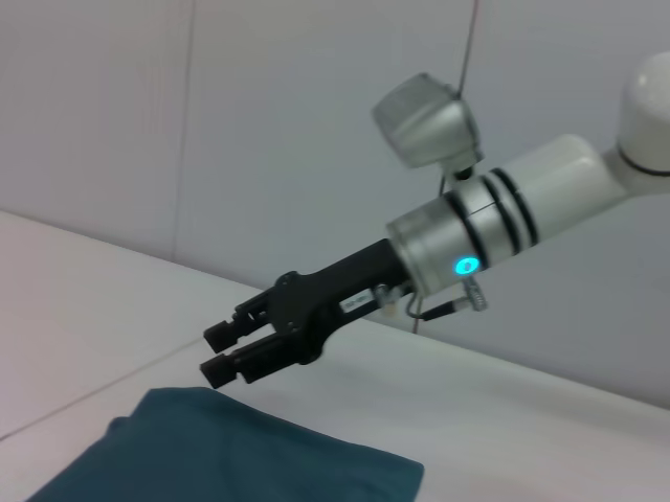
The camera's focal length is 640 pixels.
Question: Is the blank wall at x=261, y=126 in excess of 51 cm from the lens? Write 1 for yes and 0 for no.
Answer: 1

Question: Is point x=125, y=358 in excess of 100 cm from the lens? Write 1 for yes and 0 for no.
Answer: 0

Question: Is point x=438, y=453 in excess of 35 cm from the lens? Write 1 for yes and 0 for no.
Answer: 1

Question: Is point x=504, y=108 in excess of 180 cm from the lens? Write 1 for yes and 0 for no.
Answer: 0

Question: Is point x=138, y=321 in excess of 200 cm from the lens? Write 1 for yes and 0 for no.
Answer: 0

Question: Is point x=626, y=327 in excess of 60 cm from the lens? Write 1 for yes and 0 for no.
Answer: 1

